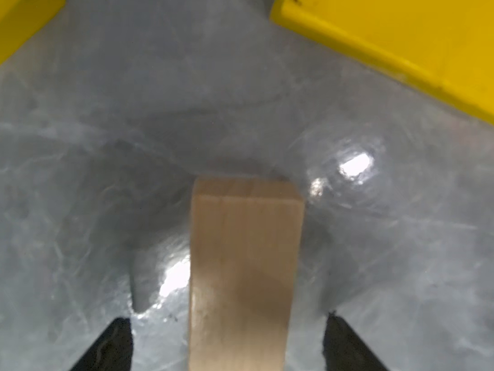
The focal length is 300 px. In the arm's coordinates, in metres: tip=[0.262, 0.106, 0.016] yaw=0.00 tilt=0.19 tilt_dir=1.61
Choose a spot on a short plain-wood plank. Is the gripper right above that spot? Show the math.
Short plain-wood plank: at (241, 273)
Where the gripper would land: (217, 336)
Offset right in the image: about 0.006 m
Offset up in the image: about 0.024 m
Image right, in the arm's axes = (cos(yaw), sin(yaw)) = (cos(0.00), sin(0.00)) = (1.000, 0.000)
Image up, in the arm's axes = (-sin(yaw), cos(yaw)) = (0.000, 1.000)
Move = offset right * image right + offset up * image up = 0.006 * (1.000, 0.000) + 0.024 * (0.000, 1.000) = (0.006, 0.024) m
New position = tip + move = (0.262, 0.106) + (0.006, 0.024) = (0.268, 0.130) m
Length of the move = sqrt(0.006^2 + 0.024^2) = 0.025 m
Lined up (within 0.02 m)? 0.025 >= 0.02, so no
